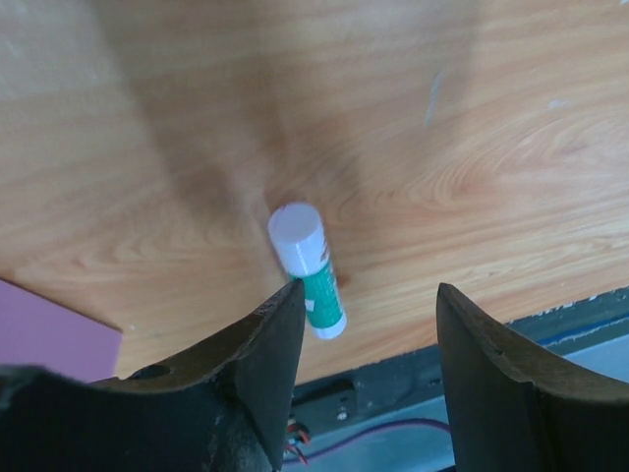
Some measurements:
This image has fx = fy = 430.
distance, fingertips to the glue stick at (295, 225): 1.5 inches
